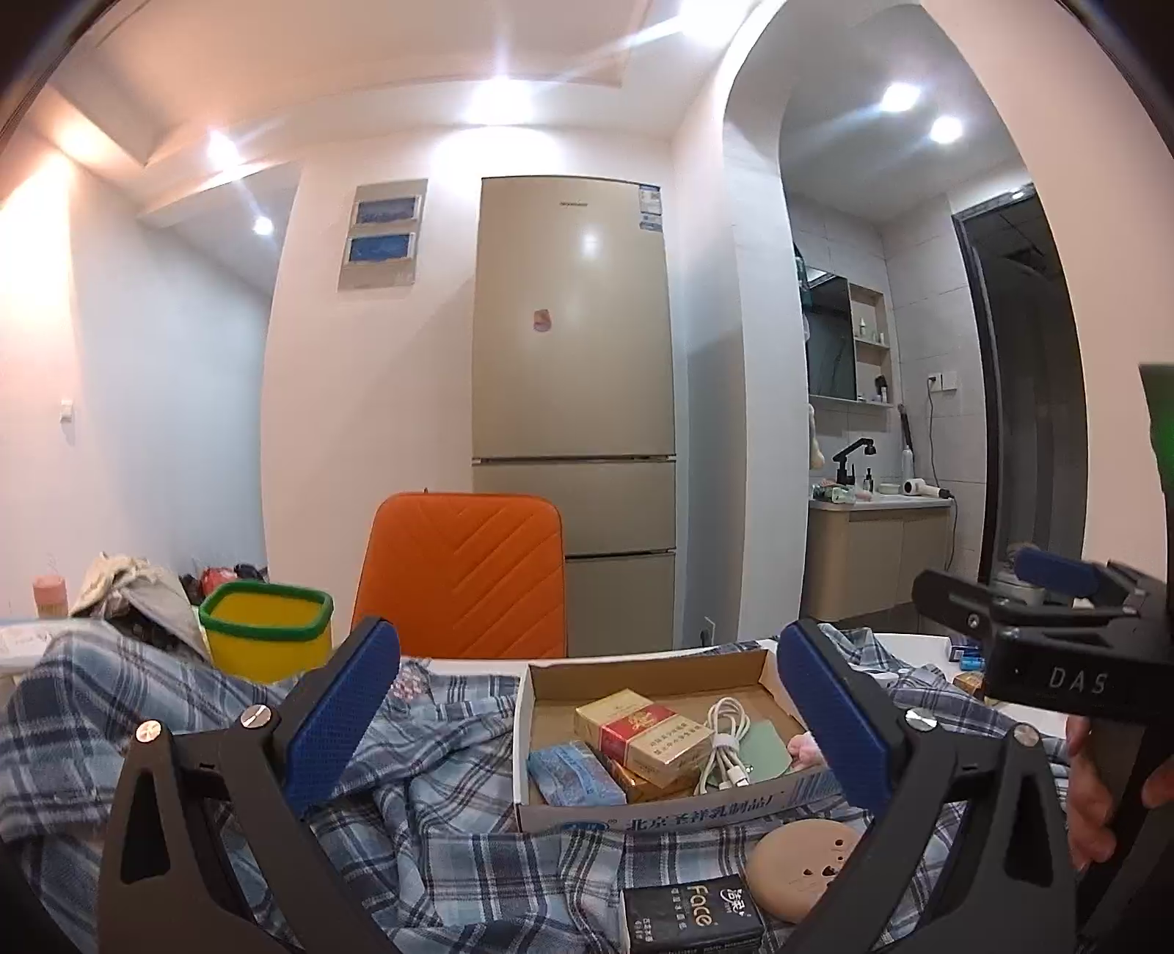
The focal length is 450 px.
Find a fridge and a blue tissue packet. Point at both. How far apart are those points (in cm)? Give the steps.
Fridge: at (572, 343), depth ≈ 109.7 cm
Blue tissue packet: at (569, 773), depth ≈ 25.1 cm
Difference in the image plane ≈ 55.4 cm
Depth difference = 109.7 − 25.1 = 84.6 cm
Total distance = √(difference in the image plane² + depth difference²) = √(55.4² + 84.6²) = 101.1 cm
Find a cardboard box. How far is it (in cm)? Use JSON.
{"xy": [687, 684], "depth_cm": 39.6}
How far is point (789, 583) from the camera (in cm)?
132.0
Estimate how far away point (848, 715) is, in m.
0.07
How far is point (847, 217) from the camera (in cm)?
177.0
